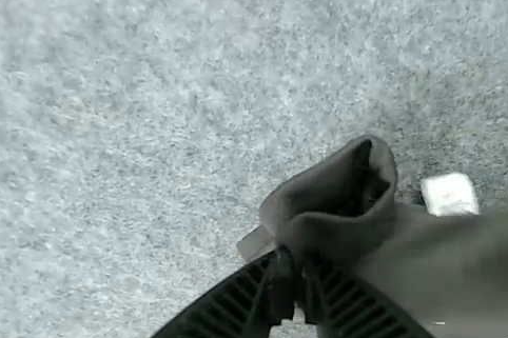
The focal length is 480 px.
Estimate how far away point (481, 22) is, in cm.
15.4
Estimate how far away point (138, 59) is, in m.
0.158
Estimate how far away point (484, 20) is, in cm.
15.3
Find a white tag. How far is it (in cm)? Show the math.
Position in the image: (449, 195)
Edges: (423, 196), (474, 192)
Size in pixels = √((474 - 423)² + (196 - 192)²) = 51 px
Real size ≈ 1.9 cm
Depth = focal length · real size / size in pixels = 480 · 1.9 / 51 = 17.9 cm
